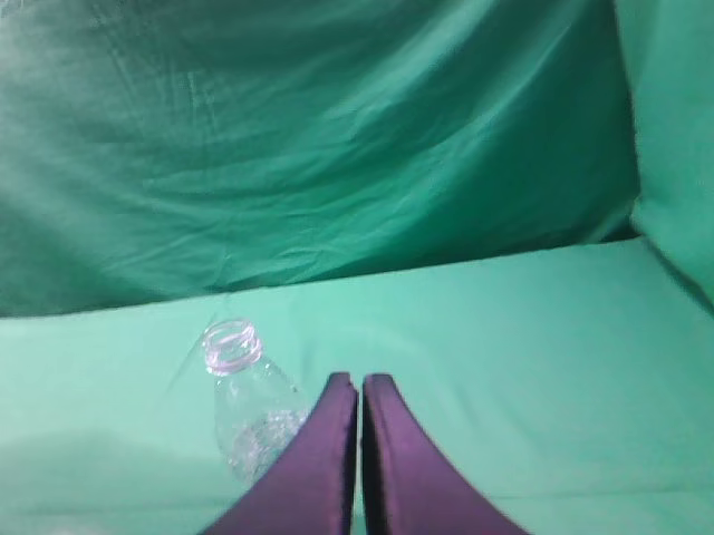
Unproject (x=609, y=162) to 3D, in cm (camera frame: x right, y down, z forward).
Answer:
(28.1, -9.6, 61.8)

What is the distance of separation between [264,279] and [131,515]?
36.7 centimetres

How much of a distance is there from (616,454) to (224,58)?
55.6cm

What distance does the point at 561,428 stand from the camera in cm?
40.6

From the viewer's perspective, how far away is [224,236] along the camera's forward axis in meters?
0.740

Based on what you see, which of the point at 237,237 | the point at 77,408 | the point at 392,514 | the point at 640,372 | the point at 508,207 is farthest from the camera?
the point at 237,237

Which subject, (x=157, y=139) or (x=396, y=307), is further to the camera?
(x=157, y=139)

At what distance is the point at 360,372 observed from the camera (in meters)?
0.527

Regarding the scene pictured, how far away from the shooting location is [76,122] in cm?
70.0

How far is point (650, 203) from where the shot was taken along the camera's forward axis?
578 millimetres

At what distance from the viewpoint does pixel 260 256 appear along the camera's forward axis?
74.5 cm

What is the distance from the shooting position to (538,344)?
49.9cm

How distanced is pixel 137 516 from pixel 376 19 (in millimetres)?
519

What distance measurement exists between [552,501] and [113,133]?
0.638 metres

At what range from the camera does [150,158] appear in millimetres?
710

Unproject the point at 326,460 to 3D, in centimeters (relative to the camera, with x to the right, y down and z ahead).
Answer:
(-0.5, 3.1, 8.1)

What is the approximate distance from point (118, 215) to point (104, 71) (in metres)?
0.186

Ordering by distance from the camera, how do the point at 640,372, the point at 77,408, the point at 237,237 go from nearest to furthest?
the point at 640,372 → the point at 77,408 → the point at 237,237

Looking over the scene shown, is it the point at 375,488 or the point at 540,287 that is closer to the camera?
the point at 375,488

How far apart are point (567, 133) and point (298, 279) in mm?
383

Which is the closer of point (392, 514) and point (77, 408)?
point (392, 514)

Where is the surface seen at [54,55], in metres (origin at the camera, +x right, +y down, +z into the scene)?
(-0.370, -0.234, 0.669)

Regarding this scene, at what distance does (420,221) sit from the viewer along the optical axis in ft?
2.217
